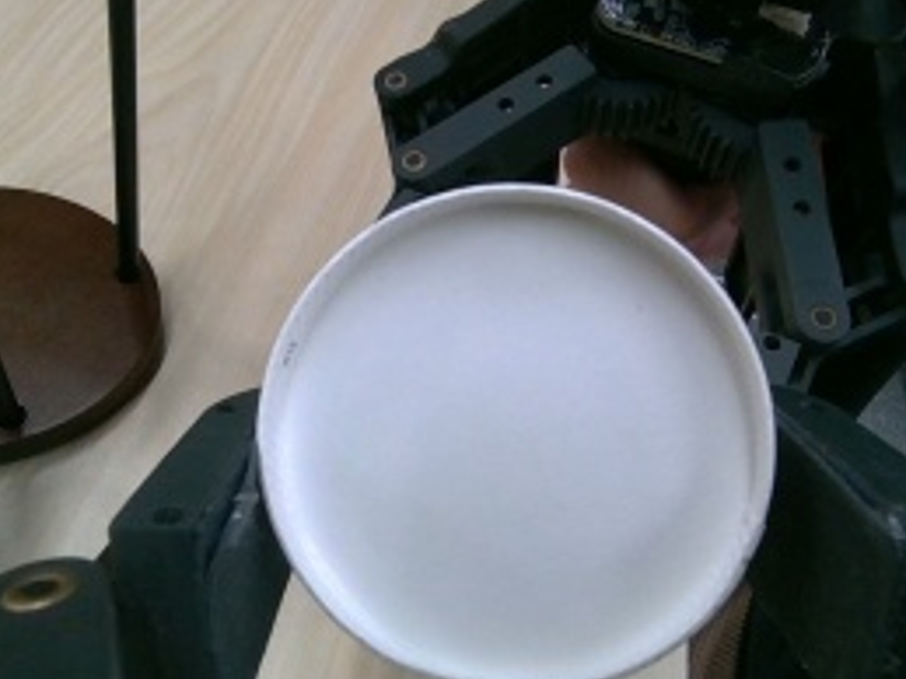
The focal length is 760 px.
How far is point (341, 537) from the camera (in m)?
0.084
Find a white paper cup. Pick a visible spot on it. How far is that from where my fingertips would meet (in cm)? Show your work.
Where the fingertips would meet: pixel (506, 439), depth ~ 11.4 cm
White paper cup: pixel (515, 428), depth ~ 8.4 cm
Forward = object depth - fingertip depth = 8.4 - 11.4 = -3.0 cm
Right of the fingertips ~ -0.1 cm
Down from the fingertips ~ -0.3 cm
Distance = sqrt(forward**2 + right**2 + down**2) = sqrt((-3.0)**2 + (-0.1)**2 + (-0.3)**2) = 3.0 cm
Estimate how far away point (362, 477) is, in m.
0.084
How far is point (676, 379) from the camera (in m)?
0.084
